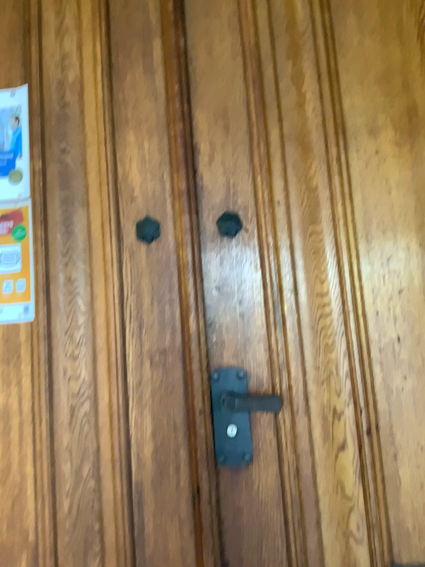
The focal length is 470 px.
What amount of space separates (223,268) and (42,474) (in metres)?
0.64

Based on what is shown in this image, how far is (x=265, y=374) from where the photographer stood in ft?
3.61

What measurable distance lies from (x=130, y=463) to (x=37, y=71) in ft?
3.32

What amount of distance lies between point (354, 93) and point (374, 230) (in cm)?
35

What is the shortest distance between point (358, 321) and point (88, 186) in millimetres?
736

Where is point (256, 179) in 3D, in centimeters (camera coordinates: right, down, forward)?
(11, -24, 115)

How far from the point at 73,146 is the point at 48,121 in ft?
0.28

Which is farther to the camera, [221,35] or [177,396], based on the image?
[221,35]

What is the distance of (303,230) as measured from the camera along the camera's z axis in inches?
44.7

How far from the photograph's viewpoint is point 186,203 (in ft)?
3.74

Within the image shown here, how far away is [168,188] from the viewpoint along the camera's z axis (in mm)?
1174

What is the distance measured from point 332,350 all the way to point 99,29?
3.32ft

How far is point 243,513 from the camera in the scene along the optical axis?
3.52 feet

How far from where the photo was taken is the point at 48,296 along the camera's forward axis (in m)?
1.15

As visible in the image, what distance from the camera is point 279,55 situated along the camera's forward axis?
3.90 feet

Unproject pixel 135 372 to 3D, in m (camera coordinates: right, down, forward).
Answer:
(-0.18, 0.23, 1.13)

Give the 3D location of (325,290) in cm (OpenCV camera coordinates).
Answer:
(27, 3, 110)

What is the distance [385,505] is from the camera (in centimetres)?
103

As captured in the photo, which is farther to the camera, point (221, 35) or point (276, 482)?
point (221, 35)

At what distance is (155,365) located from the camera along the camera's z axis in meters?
1.13
